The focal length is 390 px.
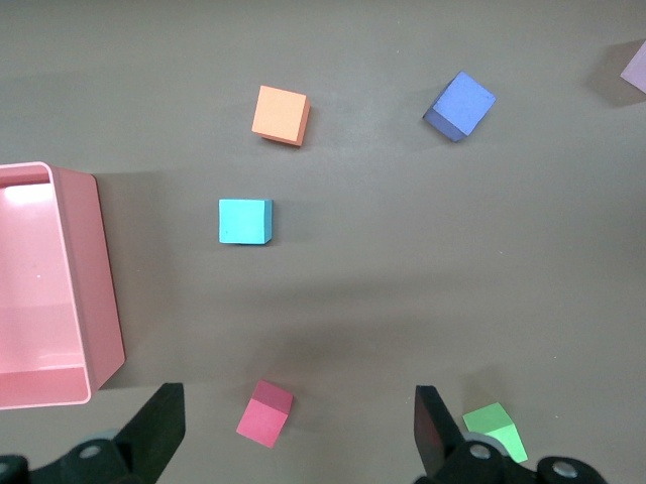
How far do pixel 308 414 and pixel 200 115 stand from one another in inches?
19.17

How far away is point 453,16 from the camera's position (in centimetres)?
53.6

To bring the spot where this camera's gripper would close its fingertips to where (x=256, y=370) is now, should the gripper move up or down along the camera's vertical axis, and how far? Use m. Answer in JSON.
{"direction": "down", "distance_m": 0.133}

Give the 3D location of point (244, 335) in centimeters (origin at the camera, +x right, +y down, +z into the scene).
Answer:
(-12.6, 13.8, 60.6)

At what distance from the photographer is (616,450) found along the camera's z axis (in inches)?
24.16

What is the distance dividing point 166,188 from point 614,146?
0.65 metres

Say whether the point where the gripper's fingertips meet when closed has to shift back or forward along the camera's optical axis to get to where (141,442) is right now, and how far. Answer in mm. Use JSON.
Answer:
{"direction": "back", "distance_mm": 49}

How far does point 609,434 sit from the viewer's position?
61.0 centimetres

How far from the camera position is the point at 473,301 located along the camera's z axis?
58.9cm

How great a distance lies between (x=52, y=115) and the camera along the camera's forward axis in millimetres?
571

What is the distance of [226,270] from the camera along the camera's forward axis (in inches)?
23.40

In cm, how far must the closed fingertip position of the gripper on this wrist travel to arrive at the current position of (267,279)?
43.7

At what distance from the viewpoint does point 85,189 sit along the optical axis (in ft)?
1.80

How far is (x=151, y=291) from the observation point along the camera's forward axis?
1.975 ft

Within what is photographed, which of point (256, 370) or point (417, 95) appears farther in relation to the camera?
point (256, 370)

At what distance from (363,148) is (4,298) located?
596mm

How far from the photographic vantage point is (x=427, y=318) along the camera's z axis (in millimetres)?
594

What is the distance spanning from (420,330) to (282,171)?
317 mm

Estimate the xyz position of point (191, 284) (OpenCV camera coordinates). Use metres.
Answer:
(-0.207, 0.059, 0.599)

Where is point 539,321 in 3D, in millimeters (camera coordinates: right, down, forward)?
(324, 113, 590)

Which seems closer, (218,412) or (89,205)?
(89,205)

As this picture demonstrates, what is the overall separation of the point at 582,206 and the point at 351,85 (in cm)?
37.8

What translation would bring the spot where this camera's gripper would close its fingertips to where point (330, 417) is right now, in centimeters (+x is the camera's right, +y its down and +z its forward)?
(1.7, 21.1, 45.6)

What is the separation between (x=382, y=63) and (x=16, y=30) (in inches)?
20.56
